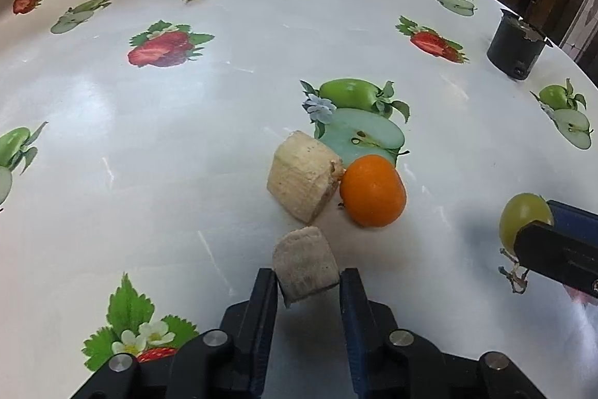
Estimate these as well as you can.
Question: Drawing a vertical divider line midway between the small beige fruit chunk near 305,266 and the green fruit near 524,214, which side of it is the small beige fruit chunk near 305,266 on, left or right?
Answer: left

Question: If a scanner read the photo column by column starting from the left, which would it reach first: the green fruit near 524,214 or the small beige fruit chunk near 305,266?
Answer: the small beige fruit chunk

